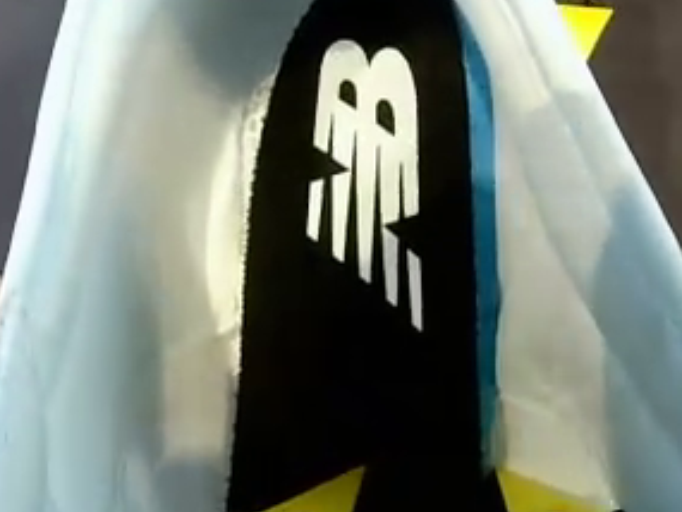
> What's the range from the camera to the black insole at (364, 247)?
about 102 millimeters
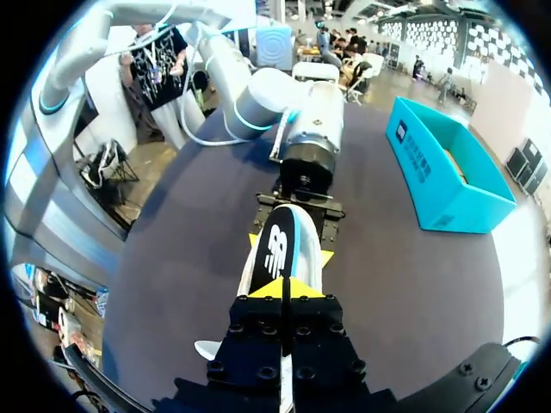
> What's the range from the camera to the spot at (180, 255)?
about 283 millimeters
